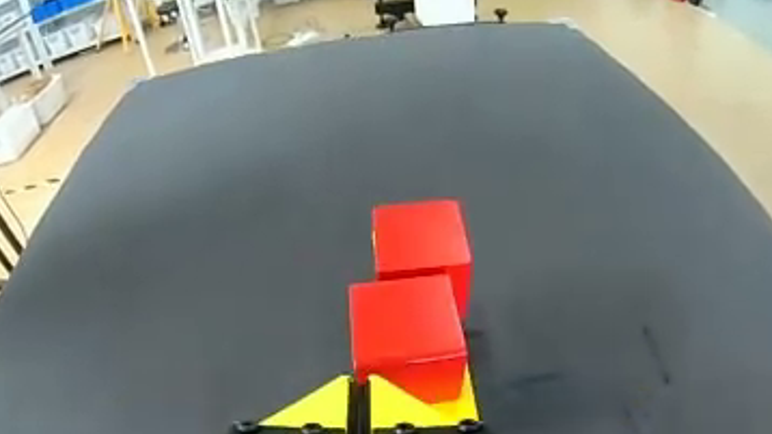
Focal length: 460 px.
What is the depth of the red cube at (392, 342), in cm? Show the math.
Real span ≈ 3.0 cm
Opposite edges: (353, 346), (463, 336)
Span in pixels = sqrt((463 - 353)^2 + (346 - 336)^2) = 110 px
Distance = focal length * real span / span in pixels = 460 * 3.0 / 110 = 12.5 cm
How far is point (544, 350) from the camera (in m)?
0.236
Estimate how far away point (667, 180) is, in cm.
32.9
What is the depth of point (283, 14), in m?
3.414
